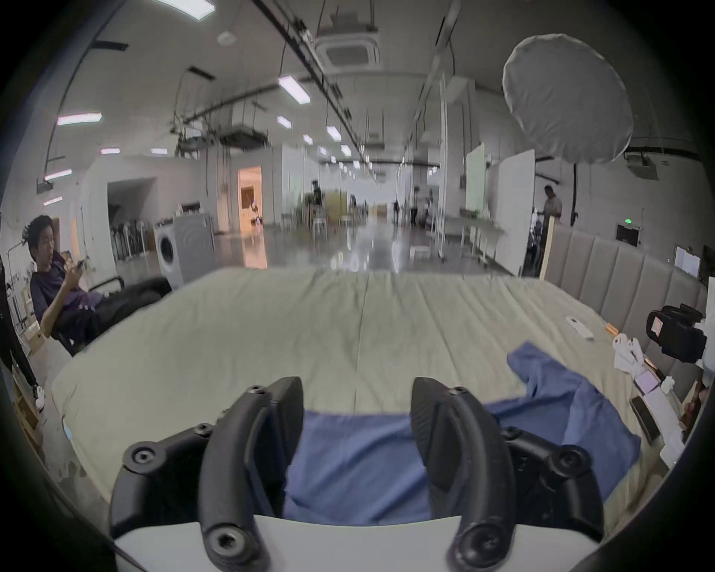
Give me the range from the camera to the surface at (399, 141). Answer in meters. Answer: Approximately 6.30 m
Distance of the surface at (399, 141) relative to the surface at (429, 415)? Answer in meters. Answer: Approximately 8.24 m
what depth is the surface at (337, 181) at
Answer in meters. Answer: Approximately 7.05 m
How far off is the surface at (368, 399) from whoever took this picture? Answer in meters. Answer: Approximately 0.34 m
Estimate the real-world distance between the surface at (415, 238) and the surface at (337, 181). Answer in meters. Answer: Approximately 3.89 m
Which one is deeper in the image, the surface at (216, 213) or the surface at (415, 238)? Answer: The surface at (216, 213)
Please tell me the depth of the surface at (429, 415) as seen from the camera. Answer in meters. Answer: Approximately 0.08 m
